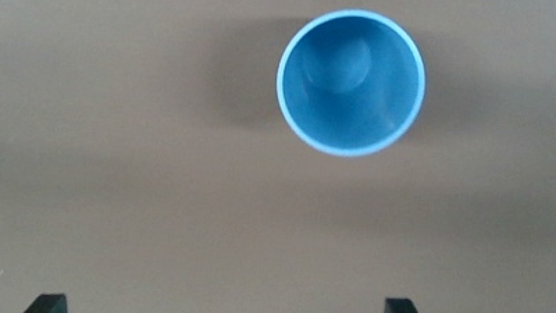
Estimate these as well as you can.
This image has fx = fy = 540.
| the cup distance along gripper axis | 24cm. |
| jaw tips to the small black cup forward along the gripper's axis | No small black cup visible. |
